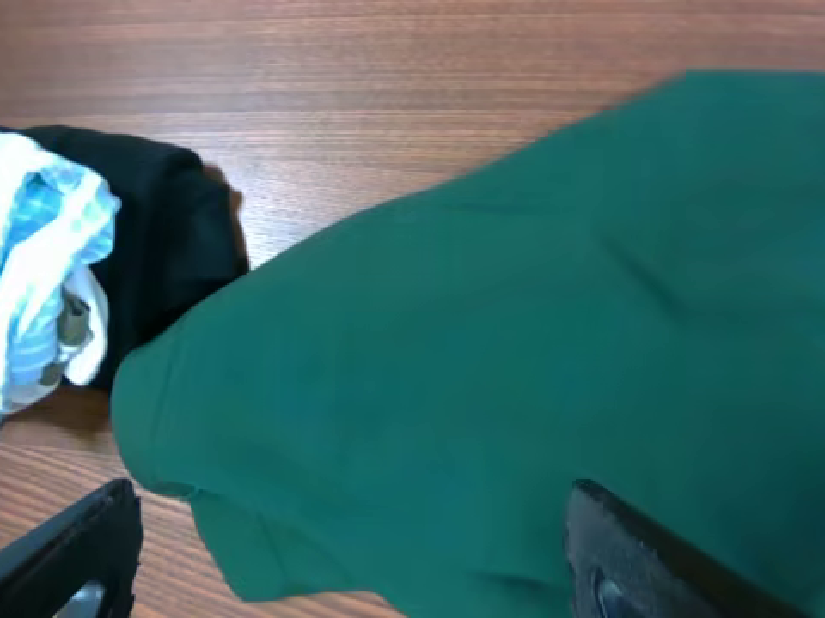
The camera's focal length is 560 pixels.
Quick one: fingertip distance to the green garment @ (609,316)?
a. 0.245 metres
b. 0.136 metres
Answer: a
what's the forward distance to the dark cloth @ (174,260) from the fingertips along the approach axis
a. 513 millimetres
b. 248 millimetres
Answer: b
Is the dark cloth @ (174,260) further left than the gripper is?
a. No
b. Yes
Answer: b
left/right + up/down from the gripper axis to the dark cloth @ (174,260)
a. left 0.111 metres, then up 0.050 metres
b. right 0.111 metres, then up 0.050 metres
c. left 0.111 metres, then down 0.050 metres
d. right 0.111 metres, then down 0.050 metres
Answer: c
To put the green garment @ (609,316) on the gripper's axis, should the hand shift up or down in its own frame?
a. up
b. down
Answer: b
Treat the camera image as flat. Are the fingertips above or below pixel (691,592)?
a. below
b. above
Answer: b
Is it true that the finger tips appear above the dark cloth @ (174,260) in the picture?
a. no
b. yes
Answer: a
